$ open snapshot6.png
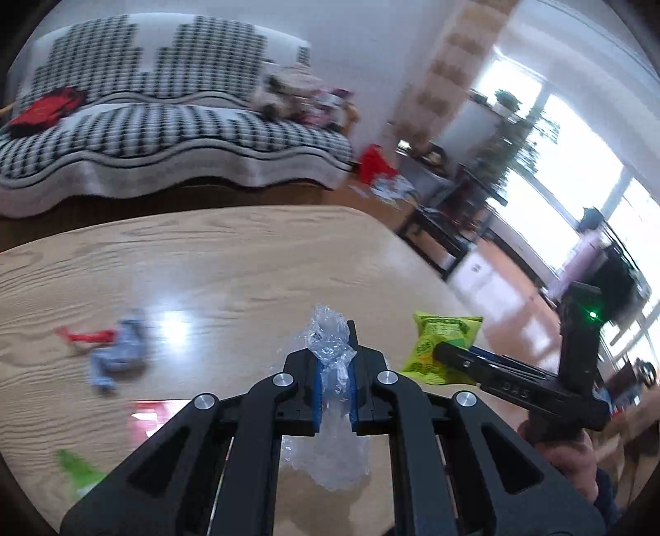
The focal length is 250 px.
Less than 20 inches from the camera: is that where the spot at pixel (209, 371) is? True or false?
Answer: true
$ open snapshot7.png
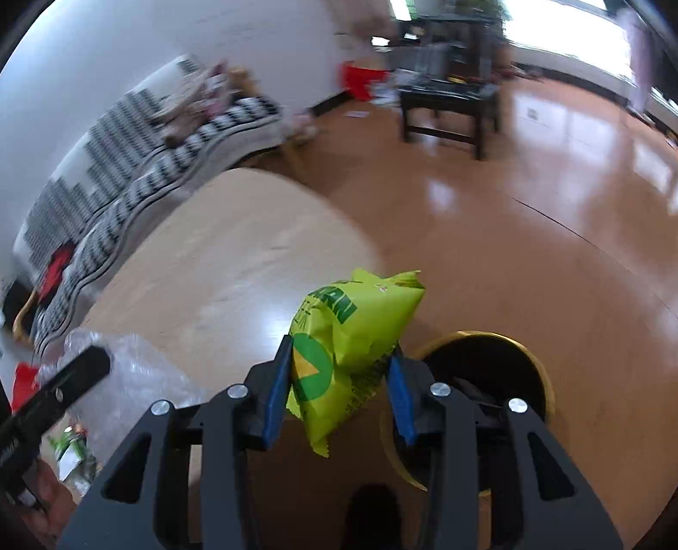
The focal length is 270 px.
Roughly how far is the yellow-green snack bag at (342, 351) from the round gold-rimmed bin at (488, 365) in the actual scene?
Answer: 16.4 inches
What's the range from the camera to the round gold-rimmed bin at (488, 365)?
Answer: 15.5 inches
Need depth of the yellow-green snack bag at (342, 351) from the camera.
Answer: 3.8 inches
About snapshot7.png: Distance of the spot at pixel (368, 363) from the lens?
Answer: 3.9 inches
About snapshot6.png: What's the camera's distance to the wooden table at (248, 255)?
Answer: 14.8 inches
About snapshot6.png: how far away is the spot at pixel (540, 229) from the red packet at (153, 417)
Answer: 148.3 inches
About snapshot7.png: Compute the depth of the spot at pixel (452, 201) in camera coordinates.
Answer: 34.0 inches
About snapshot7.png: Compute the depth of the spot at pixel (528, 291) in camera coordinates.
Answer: 23.5 inches
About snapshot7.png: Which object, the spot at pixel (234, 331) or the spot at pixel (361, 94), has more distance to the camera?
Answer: the spot at pixel (361, 94)
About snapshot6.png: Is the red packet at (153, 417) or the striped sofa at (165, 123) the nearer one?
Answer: the red packet
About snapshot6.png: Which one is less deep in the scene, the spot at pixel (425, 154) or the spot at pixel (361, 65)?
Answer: the spot at pixel (361, 65)
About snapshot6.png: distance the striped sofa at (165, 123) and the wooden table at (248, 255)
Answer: 23.6 inches
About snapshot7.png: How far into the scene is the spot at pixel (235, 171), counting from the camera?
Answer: 19.7 inches
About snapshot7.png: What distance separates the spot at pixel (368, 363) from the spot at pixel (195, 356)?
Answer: 9.3 inches
